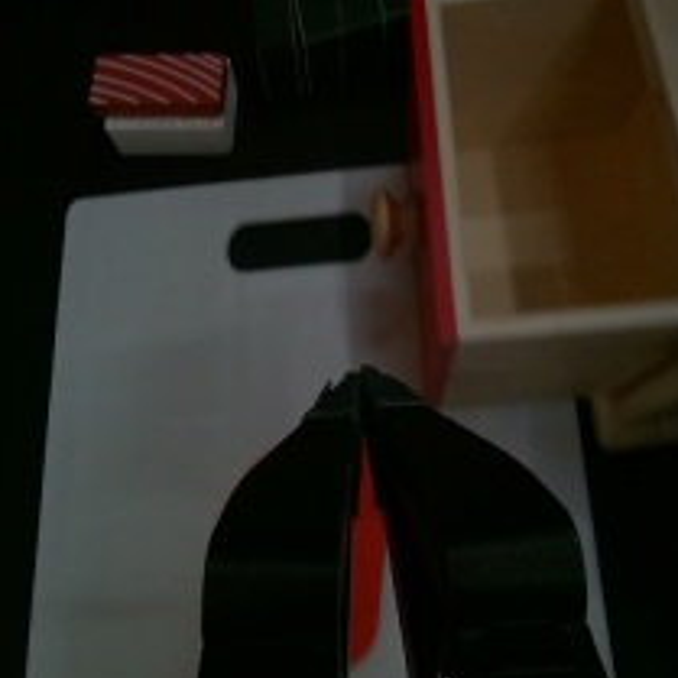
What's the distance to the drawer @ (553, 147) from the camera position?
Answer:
Its depth is about 0.287 metres.
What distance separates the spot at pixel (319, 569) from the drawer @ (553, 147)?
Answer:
Roughly 0.270 metres.
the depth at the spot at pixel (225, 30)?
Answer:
About 0.335 metres from the camera.
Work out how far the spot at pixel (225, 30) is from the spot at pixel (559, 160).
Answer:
Around 0.221 metres.
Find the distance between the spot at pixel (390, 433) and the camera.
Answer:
It's 0.105 metres away.
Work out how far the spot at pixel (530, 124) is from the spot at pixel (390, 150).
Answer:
Just about 0.079 metres.
